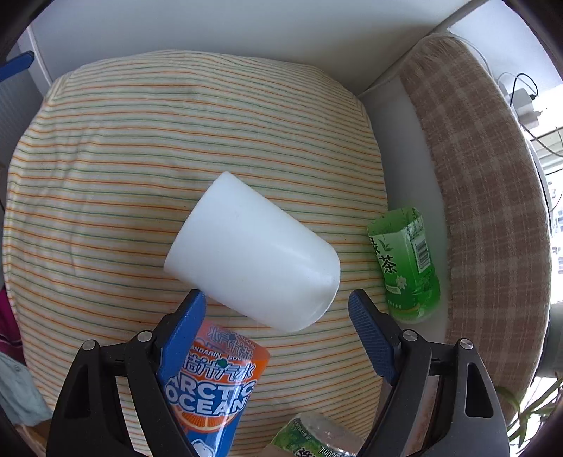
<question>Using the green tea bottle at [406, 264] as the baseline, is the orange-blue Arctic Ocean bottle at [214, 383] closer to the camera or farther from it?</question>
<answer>Closer</answer>
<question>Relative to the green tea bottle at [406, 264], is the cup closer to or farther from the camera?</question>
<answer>Closer</answer>
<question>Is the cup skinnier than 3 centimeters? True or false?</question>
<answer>False</answer>
